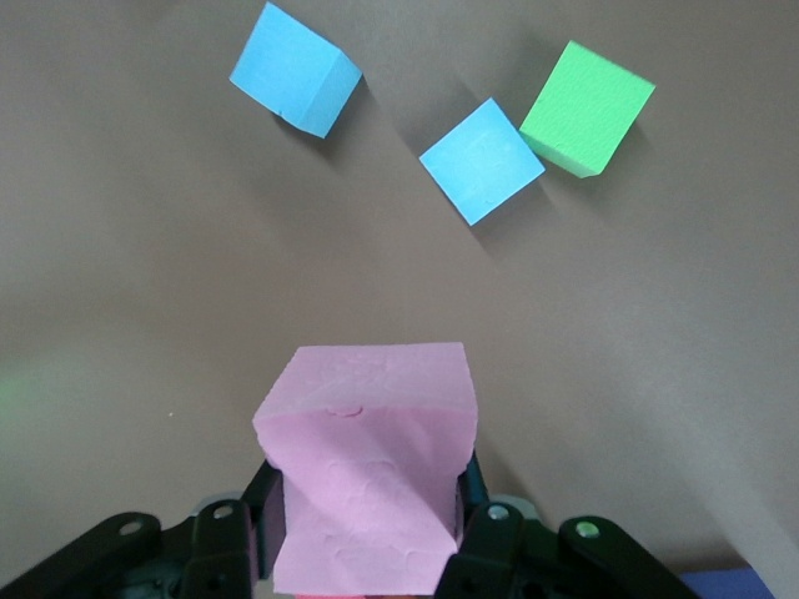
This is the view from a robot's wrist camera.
Horizontally in the photo, is the path from the pink block at [367, 474] to the green block at [586, 106] to the right or to the left?
=> Right.
Taking the green block at [586, 106] as the reference, is the pink block at [367, 474] farther or closer from the camera's point of view?
=> Closer.
For a robot that picked up the blue blocks, which way would it carry it to reach the green block at [586, 106], left or right in the frame?
=> Right.
With respect to the blue blocks, does the pink block at [367, 474] appear down or up in the frame?
=> Down.
Toward the blue blocks: does the pink block at [367, 474] go closer to the camera or farther from the camera?
=> Farther.
To get the pink block at [367, 474] to the green block at [586, 106], which way does it have to go in the frame: down or up?
=> Up.
Check this for me: is one of the blue blocks narrower than 40 millimetres?
=> Nope.
